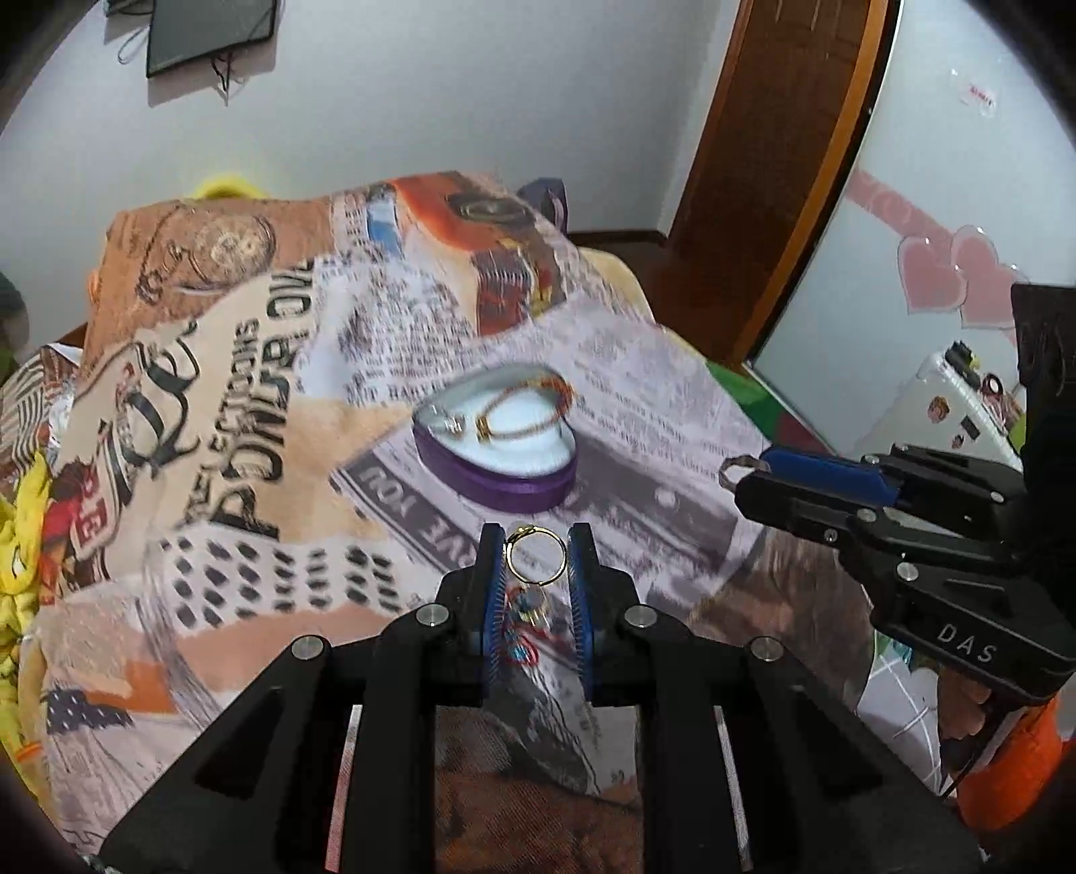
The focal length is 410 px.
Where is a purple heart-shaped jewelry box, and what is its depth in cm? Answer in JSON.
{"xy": [497, 451], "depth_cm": 22.7}
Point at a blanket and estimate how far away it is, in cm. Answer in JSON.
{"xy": [268, 538], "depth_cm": 17.1}
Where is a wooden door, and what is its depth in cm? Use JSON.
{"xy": [787, 169], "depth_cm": 128.0}
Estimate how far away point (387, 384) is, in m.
0.289
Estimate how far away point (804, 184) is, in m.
1.249
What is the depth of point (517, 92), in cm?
111.0
